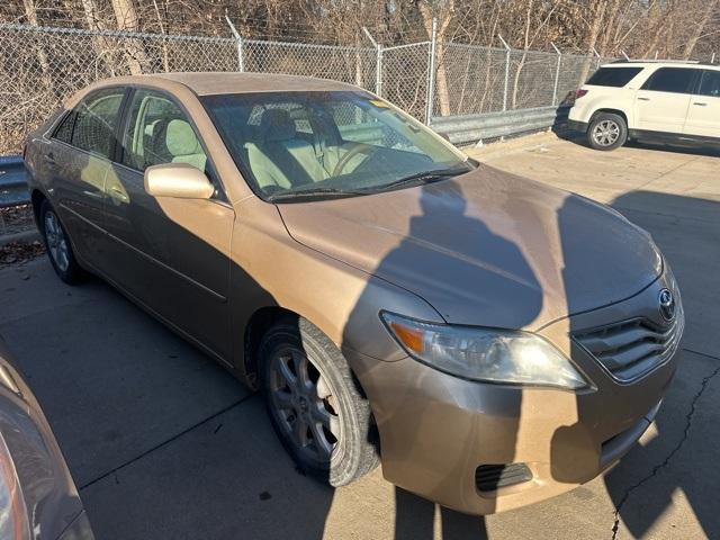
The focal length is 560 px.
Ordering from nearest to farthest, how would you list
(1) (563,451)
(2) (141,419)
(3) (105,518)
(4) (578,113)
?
1. (1) (563,451)
2. (3) (105,518)
3. (2) (141,419)
4. (4) (578,113)

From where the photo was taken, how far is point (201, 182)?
2604 mm

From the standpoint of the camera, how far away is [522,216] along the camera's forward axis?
2670mm

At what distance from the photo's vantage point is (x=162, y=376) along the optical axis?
3.30 meters

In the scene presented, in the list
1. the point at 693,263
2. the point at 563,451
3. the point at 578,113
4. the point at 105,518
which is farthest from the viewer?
the point at 578,113

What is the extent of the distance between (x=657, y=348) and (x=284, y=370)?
5.05 feet

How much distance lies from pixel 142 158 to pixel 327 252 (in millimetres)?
1637

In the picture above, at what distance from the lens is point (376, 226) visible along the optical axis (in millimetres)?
2396

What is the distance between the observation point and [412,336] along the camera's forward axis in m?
1.92

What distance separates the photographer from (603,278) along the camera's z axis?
218 centimetres

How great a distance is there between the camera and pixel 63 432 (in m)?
2.84

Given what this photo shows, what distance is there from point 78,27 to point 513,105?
29.0 feet

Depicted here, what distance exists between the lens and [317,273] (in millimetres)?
2186

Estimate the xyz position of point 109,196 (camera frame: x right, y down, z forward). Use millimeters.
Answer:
(-1533, -451, 3426)

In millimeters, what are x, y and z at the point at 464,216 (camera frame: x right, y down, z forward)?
(477, -245, 2562)

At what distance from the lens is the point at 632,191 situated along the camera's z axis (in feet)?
26.4

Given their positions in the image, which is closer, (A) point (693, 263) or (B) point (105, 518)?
(B) point (105, 518)

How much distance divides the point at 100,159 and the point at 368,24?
10179 mm

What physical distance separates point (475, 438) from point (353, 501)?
0.80 m

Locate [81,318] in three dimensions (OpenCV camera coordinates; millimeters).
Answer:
(-1995, 351, 4008)

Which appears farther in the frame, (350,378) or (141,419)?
(141,419)

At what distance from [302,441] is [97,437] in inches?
43.1

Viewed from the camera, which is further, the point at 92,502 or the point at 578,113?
the point at 578,113
